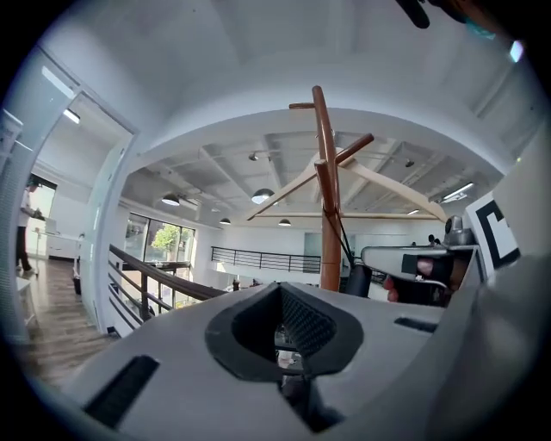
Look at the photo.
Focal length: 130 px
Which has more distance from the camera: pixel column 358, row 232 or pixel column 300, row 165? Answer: Pixel column 358, row 232.
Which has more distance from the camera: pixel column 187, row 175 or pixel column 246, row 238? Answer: Pixel column 246, row 238.
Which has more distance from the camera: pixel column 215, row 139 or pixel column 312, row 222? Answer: Pixel column 312, row 222.
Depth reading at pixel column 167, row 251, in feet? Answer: About 15.8 ft.
